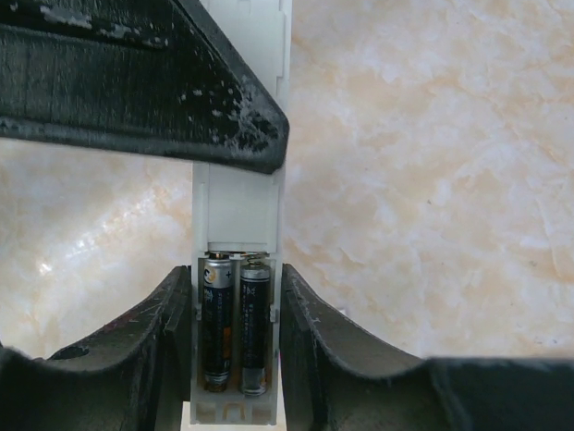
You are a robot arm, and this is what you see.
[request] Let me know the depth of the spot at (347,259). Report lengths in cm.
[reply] 36.4 centimeters or so.
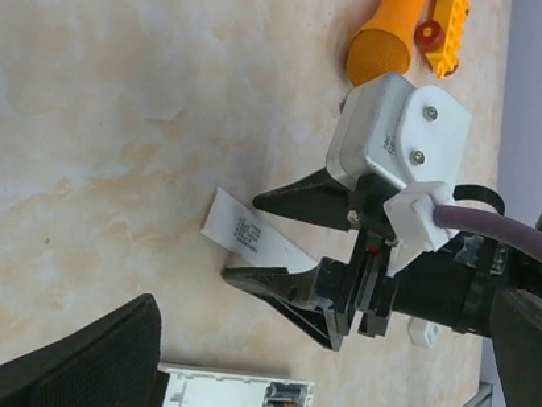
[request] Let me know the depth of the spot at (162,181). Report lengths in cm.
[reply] 30.9 centimeters or so.
